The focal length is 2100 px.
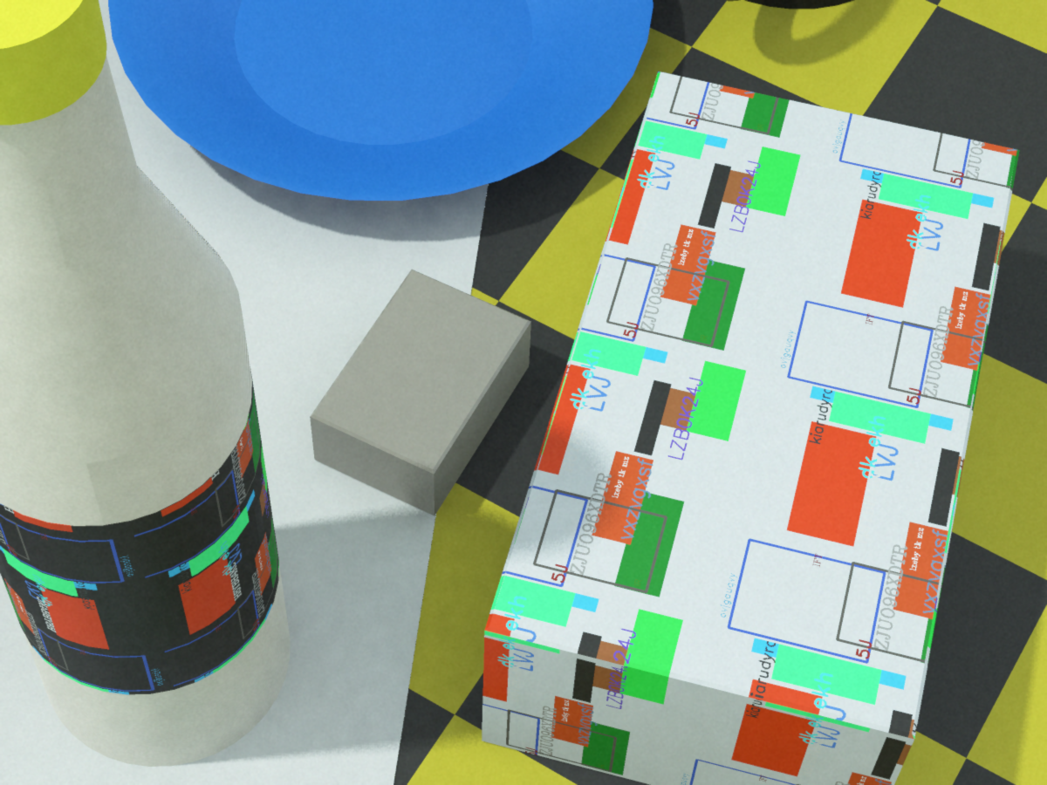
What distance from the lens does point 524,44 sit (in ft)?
2.029

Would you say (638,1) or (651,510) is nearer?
(651,510)

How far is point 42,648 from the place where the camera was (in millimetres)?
460

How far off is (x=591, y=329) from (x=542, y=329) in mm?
74

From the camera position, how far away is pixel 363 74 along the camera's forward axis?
0.610 m

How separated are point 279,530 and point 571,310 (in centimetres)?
10.3

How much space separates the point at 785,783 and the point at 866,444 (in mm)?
79

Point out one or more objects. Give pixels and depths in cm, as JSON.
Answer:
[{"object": "box", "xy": [754, 451], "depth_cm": 47.8}]

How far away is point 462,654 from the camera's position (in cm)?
51.5

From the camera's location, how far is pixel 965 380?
0.490 m

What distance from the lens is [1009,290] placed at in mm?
580

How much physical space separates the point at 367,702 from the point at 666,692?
0.087m

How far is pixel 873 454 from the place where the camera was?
47.9 centimetres

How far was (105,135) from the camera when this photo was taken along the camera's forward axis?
34.1 cm

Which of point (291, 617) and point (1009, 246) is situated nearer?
point (291, 617)

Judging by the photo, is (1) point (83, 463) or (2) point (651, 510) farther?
(2) point (651, 510)

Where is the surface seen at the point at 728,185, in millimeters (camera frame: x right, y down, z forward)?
(51, -51, 521)

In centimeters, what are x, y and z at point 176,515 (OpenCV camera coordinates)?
(-6.7, 2.4, 40.7)
